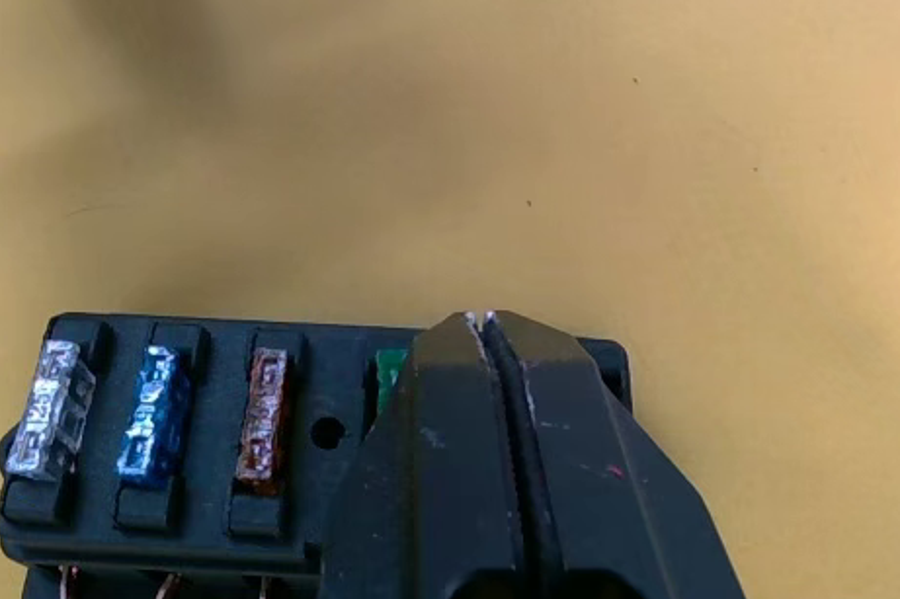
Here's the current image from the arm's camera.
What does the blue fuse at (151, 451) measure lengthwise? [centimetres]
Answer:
2.0 cm
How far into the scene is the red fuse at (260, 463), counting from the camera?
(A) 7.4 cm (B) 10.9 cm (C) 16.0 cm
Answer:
(B)
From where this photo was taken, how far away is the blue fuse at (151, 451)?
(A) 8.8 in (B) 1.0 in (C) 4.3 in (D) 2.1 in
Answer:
(C)
